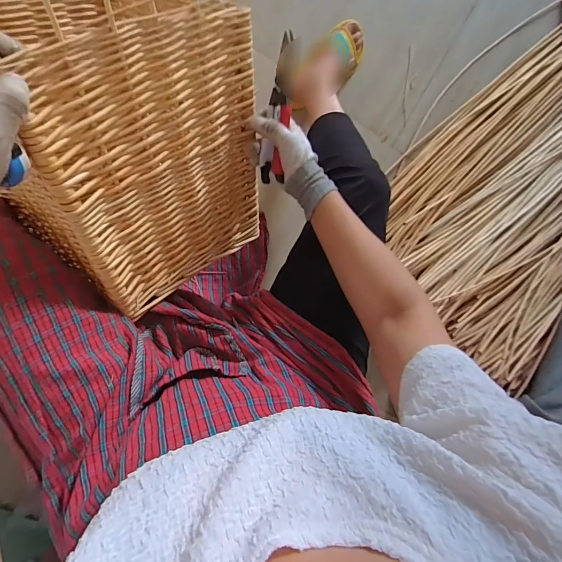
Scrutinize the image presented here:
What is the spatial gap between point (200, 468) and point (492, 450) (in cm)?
20.5

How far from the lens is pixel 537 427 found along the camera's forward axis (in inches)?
9.35

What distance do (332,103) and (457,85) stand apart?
0.39 m

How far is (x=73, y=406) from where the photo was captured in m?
0.44

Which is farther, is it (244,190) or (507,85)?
(507,85)

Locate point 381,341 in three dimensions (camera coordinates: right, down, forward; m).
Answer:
(0.120, 0.072, 0.431)

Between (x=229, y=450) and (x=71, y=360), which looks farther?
(x=71, y=360)

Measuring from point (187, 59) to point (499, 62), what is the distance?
0.88m

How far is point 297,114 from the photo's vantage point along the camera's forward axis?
844 millimetres

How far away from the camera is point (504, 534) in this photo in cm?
20.0

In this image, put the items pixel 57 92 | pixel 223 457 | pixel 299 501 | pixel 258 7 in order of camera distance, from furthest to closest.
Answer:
pixel 258 7
pixel 57 92
pixel 223 457
pixel 299 501

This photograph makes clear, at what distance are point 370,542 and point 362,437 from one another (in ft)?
0.28

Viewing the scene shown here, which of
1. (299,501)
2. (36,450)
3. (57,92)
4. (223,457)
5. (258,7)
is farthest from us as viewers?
(258,7)

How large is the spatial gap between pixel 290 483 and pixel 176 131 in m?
0.41

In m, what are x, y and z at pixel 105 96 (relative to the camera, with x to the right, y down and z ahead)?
(-0.182, -0.191, 0.373)

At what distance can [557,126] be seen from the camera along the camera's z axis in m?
0.91

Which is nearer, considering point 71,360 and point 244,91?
point 71,360

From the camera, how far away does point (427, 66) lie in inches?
35.42

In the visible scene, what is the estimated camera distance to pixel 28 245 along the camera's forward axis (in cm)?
46.7

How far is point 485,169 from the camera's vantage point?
88.9cm

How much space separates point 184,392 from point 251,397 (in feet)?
0.28

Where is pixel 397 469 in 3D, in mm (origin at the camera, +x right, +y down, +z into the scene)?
(83, 134, 255)

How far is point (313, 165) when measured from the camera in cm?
50.4
